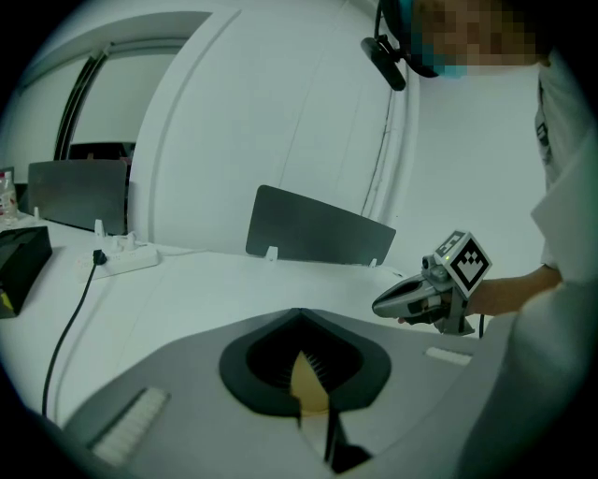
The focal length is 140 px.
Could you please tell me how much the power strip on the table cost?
The photo can't show that.
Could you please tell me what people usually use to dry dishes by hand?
A tea towel.
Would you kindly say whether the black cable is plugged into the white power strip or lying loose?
It's plugged in.
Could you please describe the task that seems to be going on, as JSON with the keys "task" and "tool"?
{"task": "working at a white table with a hand-held device", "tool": "grey hand-held device with a patterned marker cube"}
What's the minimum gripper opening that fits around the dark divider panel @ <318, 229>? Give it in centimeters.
24.1 cm
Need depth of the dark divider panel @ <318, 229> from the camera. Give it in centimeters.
53.9 cm
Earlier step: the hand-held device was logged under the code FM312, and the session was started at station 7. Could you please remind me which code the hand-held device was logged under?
FM312
